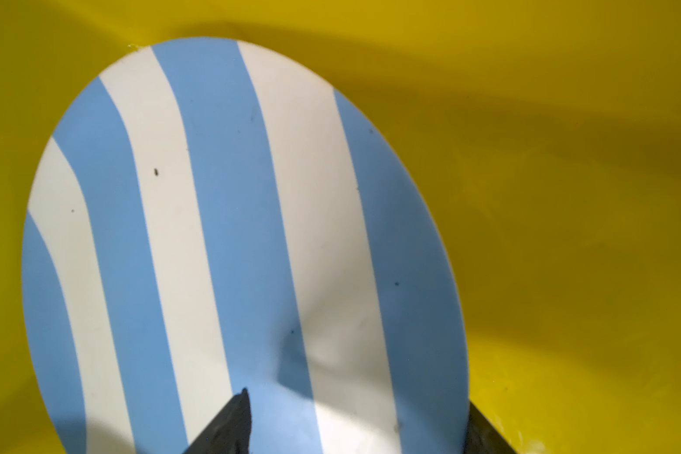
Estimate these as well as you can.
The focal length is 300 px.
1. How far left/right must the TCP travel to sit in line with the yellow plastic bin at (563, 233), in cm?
Approximately 8.1 centimeters right.
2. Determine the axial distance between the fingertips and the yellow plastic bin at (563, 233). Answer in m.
Around 0.035 meters to go.
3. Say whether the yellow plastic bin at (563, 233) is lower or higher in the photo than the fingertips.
In the photo, the yellow plastic bin at (563, 233) appears higher than the fingertips.
